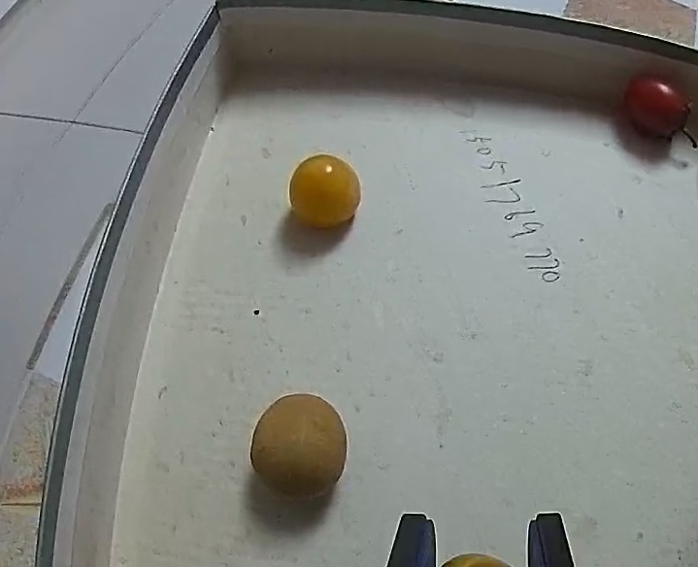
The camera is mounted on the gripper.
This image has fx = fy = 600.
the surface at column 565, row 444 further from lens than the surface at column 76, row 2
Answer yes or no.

no

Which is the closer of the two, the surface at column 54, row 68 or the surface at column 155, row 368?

the surface at column 155, row 368

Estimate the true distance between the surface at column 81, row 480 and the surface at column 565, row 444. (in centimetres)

13 centimetres

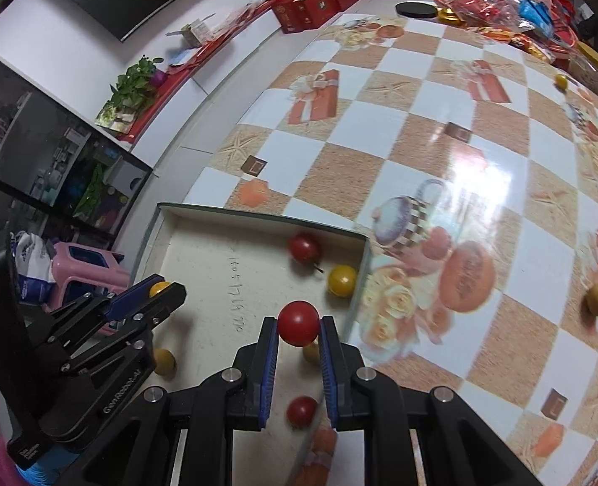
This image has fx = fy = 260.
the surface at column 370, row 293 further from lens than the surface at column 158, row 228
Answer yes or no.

no

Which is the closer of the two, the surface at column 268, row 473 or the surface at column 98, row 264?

the surface at column 268, row 473

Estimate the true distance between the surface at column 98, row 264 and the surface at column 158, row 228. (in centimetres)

110 centimetres

